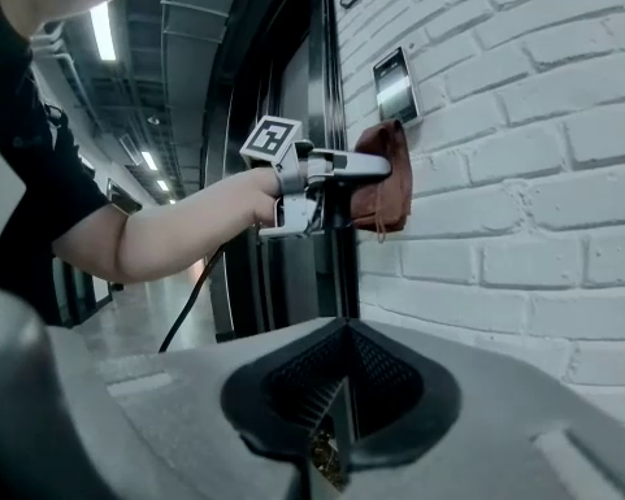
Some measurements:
**Question:** nearer the camera? the cloth located at (386,187) or the surface at (199,91)
A. the surface at (199,91)
B. the cloth located at (386,187)
**Answer:** B.

**Question:** What's the z-distance of the surface at (370,366) from the camera?
A. 54 millimetres
B. 92 millimetres
**Answer:** B.

**Question:** How far from the camera would you say the surface at (307,261) is?
A. 2016 millimetres
B. 963 millimetres
C. 4220 millimetres
D. 460 millimetres
**Answer:** B.

**Question:** What's the as-the-crow-flies distance from the surface at (199,91) to the cloth located at (386,187)?
A. 1882 millimetres
B. 1238 millimetres
C. 815 millimetres
D. 2861 millimetres
**Answer:** D.

**Question:** Find the depth of the surface at (281,173).
A. 124 millimetres
B. 218 millimetres
C. 40 millimetres
D. 71 millimetres
**Answer:** B.

**Question:** Report the point-to-point distance between the surface at (446,270) and the surface at (307,261).
A. 1348 millimetres
B. 756 millimetres
**Answer:** B.

